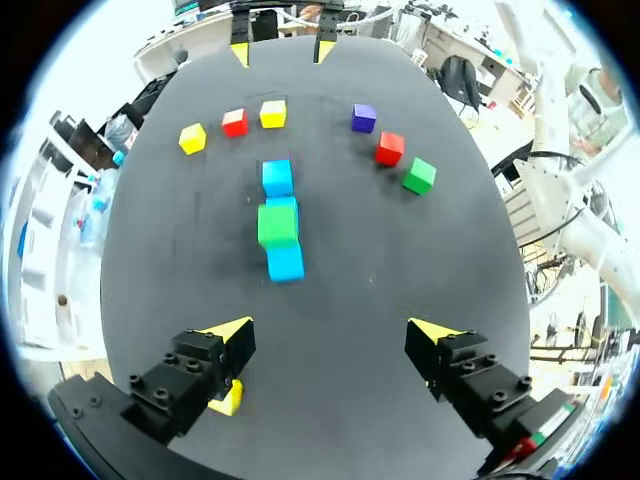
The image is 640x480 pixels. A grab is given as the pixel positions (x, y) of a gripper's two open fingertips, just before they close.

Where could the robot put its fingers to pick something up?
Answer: [[344, 120], [379, 125]]

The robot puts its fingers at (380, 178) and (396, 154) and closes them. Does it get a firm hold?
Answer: No

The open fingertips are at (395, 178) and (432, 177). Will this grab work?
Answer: Yes

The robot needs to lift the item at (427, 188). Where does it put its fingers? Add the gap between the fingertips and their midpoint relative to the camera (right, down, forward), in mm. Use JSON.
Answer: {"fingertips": [[397, 171], [433, 190]], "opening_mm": 53, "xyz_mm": [111, -82, 244]}

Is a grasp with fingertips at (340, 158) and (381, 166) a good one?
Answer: No

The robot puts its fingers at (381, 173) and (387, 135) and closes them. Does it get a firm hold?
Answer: Yes

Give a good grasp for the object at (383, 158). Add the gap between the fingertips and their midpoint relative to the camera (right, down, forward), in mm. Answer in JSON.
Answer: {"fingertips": [[367, 148], [405, 159]], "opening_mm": 53, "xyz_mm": [76, -121, 253]}

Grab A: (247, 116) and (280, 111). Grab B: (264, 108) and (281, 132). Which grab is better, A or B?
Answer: B

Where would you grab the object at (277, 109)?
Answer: [[257, 119], [292, 117]]

